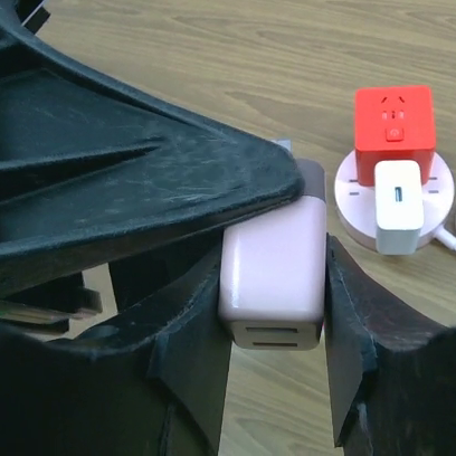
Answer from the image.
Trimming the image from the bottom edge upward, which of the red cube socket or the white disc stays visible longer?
the red cube socket
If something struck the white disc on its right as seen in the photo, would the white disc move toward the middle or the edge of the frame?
the middle
